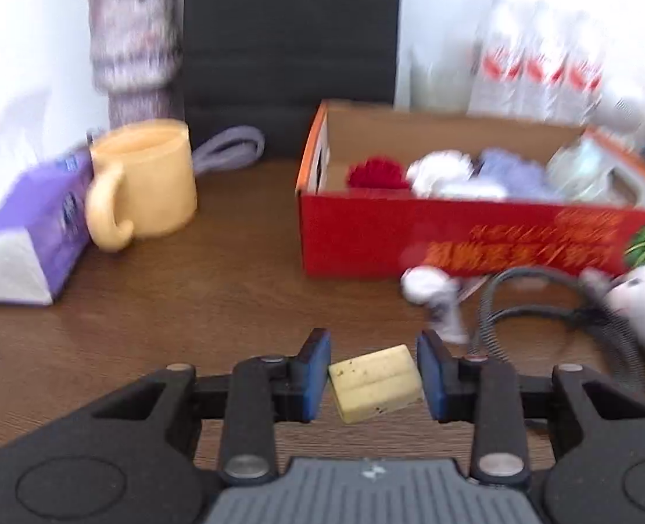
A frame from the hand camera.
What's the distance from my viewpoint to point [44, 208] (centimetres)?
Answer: About 27.4 centimetres
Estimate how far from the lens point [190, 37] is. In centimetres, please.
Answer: About 44.0 centimetres
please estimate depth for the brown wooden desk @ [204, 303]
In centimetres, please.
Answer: About 29.4 centimetres
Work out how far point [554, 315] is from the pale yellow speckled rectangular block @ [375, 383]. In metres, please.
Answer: About 0.194 metres
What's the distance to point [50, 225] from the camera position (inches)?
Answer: About 11.1 inches
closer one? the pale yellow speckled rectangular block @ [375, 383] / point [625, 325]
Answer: The pale yellow speckled rectangular block @ [375, 383]
